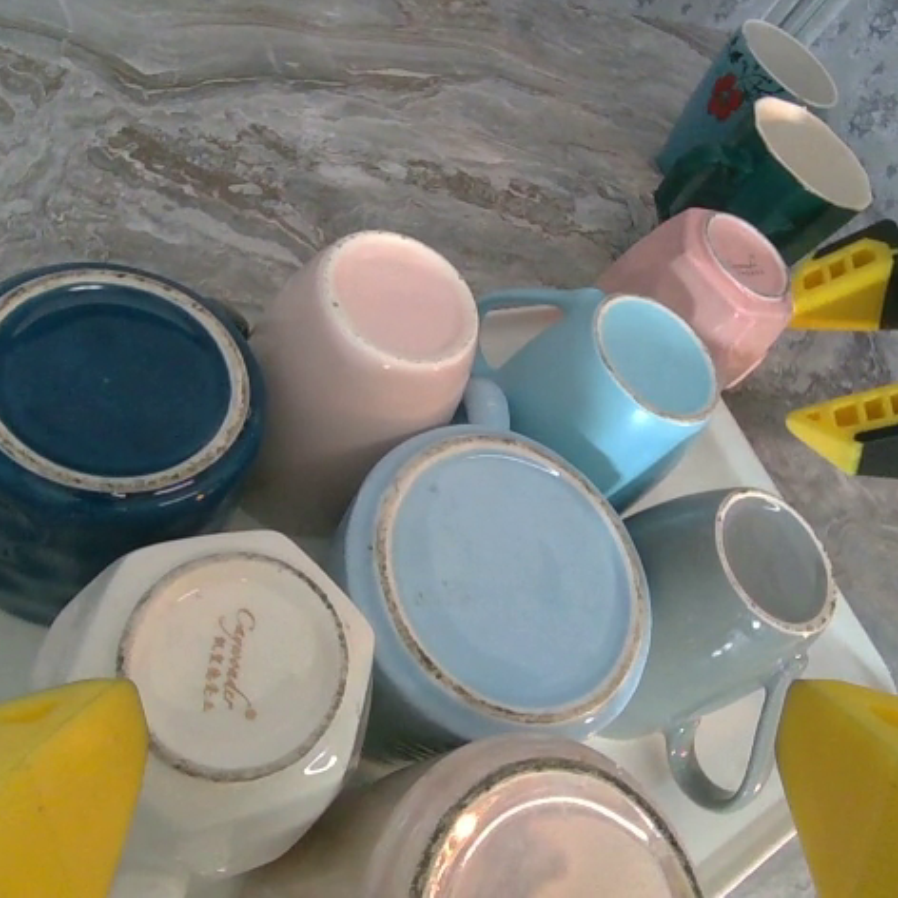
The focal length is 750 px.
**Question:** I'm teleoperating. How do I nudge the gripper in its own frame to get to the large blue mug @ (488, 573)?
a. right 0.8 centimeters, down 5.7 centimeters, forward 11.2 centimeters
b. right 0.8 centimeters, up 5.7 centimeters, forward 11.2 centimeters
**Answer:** a. right 0.8 centimeters, down 5.7 centimeters, forward 11.2 centimeters

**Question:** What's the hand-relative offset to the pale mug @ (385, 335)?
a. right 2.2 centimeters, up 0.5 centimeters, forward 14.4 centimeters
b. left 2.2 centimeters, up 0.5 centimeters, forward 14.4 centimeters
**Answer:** b. left 2.2 centimeters, up 0.5 centimeters, forward 14.4 centimeters

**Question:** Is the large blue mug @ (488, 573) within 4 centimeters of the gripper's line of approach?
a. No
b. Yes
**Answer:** a. No

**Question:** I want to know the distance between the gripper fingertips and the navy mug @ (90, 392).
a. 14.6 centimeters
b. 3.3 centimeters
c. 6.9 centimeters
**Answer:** a. 14.6 centimeters

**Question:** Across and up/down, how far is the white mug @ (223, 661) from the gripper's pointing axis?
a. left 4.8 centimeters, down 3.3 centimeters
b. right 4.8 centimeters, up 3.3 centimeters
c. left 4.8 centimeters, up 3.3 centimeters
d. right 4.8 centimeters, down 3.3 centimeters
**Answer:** a. left 4.8 centimeters, down 3.3 centimeters

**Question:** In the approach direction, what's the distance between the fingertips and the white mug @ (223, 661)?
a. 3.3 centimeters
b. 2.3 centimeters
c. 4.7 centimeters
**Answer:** c. 4.7 centimeters

